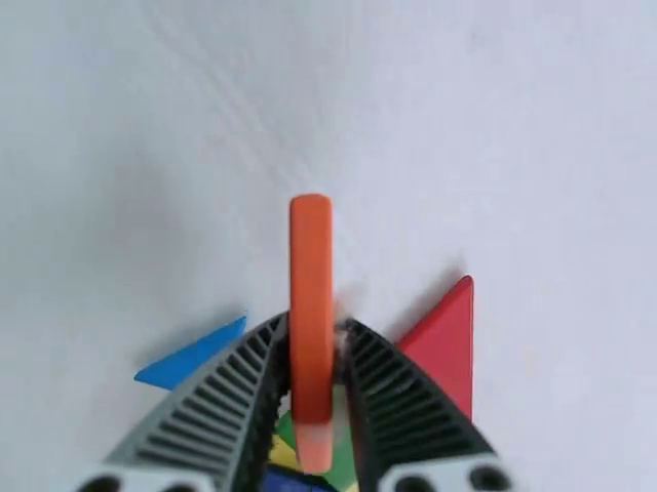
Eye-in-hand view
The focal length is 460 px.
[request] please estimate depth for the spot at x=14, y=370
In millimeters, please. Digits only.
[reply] 179
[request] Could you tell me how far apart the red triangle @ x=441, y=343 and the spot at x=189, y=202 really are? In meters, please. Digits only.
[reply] 0.108
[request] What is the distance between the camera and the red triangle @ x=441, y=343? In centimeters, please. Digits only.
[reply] 17.5
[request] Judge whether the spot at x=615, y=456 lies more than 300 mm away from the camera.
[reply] no
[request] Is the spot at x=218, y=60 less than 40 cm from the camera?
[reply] yes
